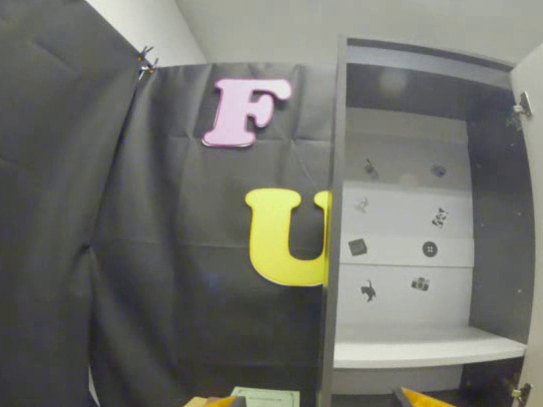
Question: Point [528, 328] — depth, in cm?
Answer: 38.2

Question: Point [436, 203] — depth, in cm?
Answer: 72.1

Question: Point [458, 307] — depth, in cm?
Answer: 64.9

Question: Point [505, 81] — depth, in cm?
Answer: 50.5

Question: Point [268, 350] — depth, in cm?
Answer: 83.6

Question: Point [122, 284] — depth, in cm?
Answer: 91.2

